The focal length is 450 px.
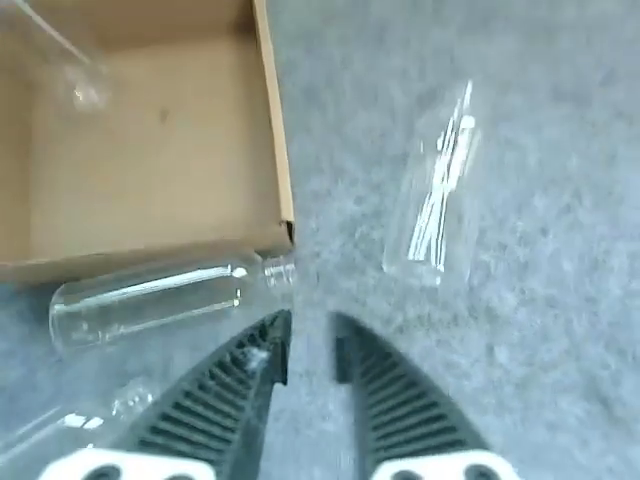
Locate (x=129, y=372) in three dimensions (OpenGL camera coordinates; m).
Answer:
(-0.101, -0.066, -0.225)

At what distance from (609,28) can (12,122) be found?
0.359 meters

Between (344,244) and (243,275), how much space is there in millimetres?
60

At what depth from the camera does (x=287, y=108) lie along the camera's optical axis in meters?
0.267

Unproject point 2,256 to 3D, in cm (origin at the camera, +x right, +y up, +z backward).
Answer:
(-16.6, -0.8, -22.7)

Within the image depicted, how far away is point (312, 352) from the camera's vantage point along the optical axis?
0.227m

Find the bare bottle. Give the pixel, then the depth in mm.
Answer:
(149,295), 207 mm

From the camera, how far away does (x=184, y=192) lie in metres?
0.250

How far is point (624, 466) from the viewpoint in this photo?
21.5 centimetres

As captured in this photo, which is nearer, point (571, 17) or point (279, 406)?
point (279, 406)

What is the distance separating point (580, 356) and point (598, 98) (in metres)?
0.151

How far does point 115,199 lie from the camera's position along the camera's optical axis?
9.80 inches

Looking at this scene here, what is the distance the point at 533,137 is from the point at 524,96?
0.090 ft

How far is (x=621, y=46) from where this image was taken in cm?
27.8

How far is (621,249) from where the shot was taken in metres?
0.241

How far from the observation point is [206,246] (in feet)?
0.678

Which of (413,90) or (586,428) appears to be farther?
(413,90)

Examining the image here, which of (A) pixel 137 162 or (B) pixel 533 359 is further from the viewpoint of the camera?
(A) pixel 137 162
